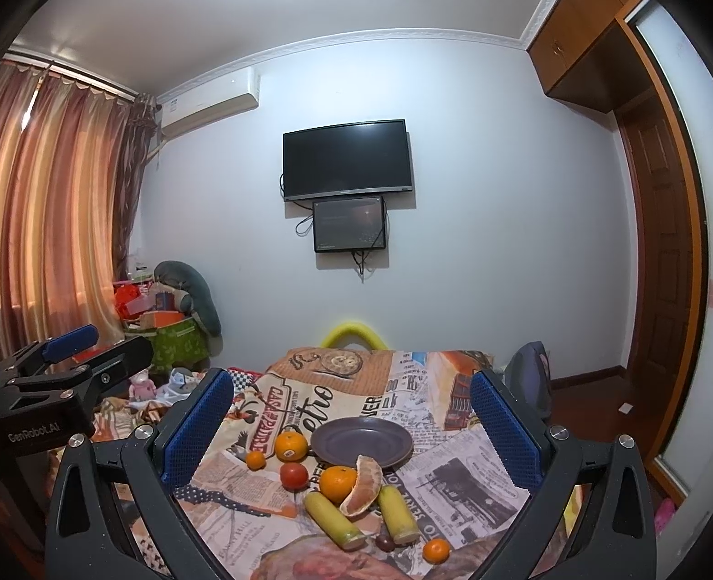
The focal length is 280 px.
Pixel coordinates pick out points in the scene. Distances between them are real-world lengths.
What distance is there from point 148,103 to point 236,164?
117.9 centimetres

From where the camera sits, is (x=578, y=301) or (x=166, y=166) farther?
(x=166, y=166)

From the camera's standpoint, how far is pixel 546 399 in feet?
4.06

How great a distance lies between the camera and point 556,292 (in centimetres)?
145.7

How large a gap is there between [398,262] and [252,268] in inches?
35.26

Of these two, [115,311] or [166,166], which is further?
[166,166]

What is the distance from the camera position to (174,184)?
5.583ft

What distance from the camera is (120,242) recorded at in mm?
1534

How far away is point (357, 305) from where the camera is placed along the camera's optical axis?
1.63m

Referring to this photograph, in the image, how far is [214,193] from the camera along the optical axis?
5.464 ft

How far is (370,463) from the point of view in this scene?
372 mm

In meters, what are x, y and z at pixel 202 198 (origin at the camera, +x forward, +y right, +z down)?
(1.681, -1.069, -0.645)

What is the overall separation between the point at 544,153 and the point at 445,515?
1930mm

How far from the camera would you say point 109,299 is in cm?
130.9

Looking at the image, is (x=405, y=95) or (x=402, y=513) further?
(x=405, y=95)

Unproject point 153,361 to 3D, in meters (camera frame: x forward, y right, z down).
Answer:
(1.300, -1.190, 0.418)

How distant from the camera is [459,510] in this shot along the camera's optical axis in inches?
11.83

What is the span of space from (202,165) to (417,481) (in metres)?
2.13

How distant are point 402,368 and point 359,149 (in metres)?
1.21

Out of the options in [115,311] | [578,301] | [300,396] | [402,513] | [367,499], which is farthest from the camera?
[578,301]

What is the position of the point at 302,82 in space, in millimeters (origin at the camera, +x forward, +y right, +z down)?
(1493, -351, -1392)

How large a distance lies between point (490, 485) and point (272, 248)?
161.0cm

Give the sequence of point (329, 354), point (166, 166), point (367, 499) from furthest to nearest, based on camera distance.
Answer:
point (166, 166) → point (329, 354) → point (367, 499)
